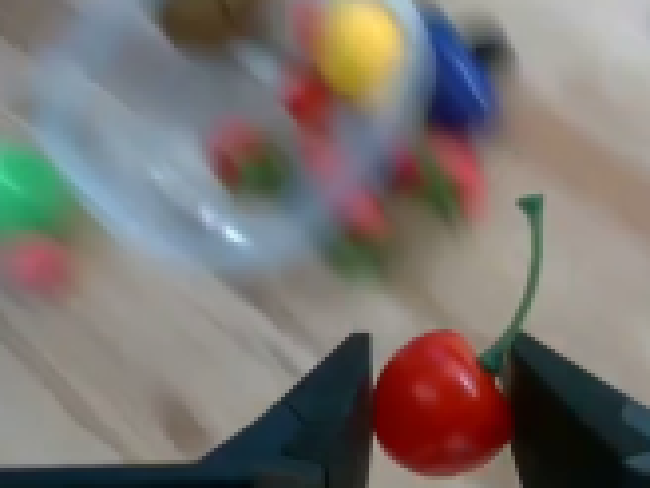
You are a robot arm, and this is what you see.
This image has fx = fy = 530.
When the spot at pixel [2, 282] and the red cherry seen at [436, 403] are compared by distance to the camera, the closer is the red cherry seen at [436, 403].
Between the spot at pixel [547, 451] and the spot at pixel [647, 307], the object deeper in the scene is the spot at pixel [647, 307].
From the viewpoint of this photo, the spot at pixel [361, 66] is 9.5 inches away.
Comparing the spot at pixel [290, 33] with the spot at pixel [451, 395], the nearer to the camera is the spot at pixel [451, 395].
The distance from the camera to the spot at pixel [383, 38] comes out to 9.5 inches.
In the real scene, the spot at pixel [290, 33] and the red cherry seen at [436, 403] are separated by 10.5 inches, point to point.
